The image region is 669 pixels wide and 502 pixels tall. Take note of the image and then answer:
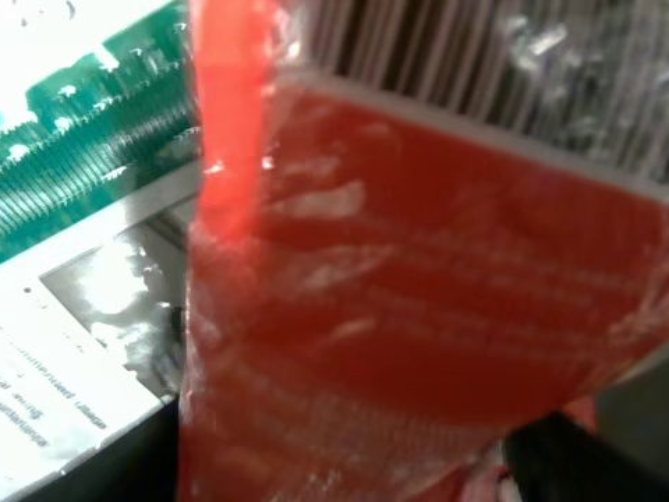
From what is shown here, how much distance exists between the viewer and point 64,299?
80 mm

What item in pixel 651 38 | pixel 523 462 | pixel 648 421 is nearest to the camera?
pixel 651 38

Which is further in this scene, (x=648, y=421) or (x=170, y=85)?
(x=648, y=421)

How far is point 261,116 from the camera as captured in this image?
62mm

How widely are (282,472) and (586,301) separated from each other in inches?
2.26

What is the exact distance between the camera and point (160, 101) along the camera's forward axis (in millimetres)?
68

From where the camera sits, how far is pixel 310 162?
0.203 feet

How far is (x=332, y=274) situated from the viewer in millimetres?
65

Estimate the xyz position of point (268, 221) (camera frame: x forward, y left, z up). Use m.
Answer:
(0.065, 0.009, 0.004)

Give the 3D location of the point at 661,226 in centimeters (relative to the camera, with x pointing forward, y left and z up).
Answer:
(6.7, -5.0, 0.4)

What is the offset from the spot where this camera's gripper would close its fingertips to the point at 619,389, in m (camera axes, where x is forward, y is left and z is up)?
(0.013, -0.067, 0.000)

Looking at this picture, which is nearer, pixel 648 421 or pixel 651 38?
pixel 651 38

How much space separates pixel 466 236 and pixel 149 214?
0.164ft

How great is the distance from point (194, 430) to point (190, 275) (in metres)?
0.027

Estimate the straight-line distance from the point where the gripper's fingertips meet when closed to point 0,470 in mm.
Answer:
74

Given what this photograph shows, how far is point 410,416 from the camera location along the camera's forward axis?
0.246 ft

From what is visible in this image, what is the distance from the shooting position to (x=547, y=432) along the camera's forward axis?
7.1 centimetres

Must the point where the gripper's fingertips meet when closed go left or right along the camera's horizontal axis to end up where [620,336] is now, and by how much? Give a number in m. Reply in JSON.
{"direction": "right", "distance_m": 0.045}

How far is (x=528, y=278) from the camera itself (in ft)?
0.216

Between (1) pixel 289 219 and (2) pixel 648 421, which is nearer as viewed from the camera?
(1) pixel 289 219

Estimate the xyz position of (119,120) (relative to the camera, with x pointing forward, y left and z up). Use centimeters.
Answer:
(6.9, 3.2, 1.9)

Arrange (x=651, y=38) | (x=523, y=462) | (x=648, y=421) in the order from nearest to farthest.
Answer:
(x=651, y=38) → (x=523, y=462) → (x=648, y=421)

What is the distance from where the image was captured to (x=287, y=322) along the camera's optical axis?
2.70 inches

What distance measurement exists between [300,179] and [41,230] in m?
0.045

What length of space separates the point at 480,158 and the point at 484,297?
20mm
